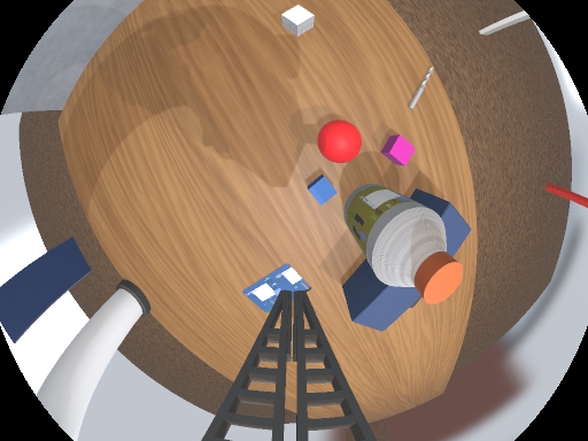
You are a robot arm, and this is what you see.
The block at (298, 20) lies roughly 248 millimetres from the fingertips.
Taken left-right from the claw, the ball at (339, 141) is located 38 millimetres right.
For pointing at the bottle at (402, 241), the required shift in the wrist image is up.
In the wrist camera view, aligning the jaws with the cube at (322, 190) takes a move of 27 millimetres right and 37 millimetres up.
